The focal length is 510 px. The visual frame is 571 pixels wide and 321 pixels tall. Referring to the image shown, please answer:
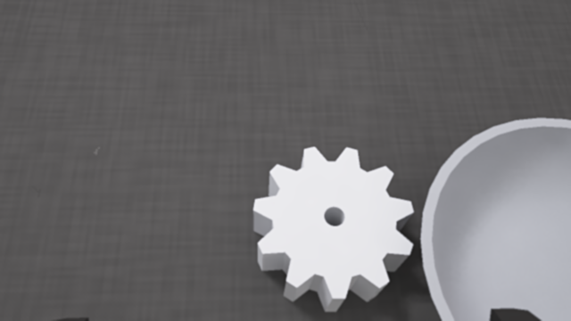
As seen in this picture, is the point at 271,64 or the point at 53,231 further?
the point at 271,64

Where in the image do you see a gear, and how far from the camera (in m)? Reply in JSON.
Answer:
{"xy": [325, 245], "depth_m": 0.144}

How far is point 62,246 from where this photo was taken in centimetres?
15.8

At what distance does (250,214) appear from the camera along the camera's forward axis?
6.53 inches

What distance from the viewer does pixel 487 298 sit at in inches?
6.02

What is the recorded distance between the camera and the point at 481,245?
161mm

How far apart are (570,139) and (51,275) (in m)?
0.17

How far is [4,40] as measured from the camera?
19.4 cm

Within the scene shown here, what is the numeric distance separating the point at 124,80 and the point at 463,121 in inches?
4.96

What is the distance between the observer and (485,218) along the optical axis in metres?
0.16

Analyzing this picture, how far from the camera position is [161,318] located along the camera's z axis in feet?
0.49

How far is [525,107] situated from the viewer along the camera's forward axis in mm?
191

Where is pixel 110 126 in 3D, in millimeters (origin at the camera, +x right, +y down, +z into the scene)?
(-62, -12, 179)

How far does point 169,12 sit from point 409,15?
9.8 cm

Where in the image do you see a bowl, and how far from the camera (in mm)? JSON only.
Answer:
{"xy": [502, 224], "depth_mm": 164}

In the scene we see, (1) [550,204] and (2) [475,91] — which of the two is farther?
(2) [475,91]

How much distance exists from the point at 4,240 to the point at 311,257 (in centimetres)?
9.6

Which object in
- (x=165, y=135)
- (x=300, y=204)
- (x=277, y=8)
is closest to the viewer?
(x=300, y=204)

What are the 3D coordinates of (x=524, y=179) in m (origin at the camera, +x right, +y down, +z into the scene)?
(0.078, 0.006, 0.167)
